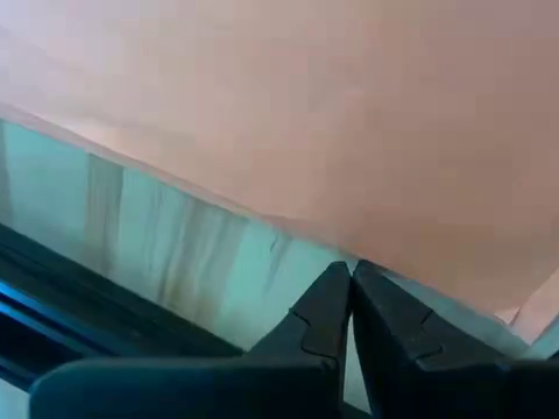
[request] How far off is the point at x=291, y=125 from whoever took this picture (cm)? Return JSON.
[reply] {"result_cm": 10}
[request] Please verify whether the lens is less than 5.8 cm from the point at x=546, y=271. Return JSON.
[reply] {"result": false}
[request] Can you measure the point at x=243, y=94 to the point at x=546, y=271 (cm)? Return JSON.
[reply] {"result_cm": 9}
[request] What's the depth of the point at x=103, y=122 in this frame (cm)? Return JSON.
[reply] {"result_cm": 12}
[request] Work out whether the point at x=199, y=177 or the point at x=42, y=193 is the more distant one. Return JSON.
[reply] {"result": "point at x=42, y=193"}
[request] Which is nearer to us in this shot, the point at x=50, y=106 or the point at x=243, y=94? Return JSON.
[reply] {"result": "point at x=243, y=94"}
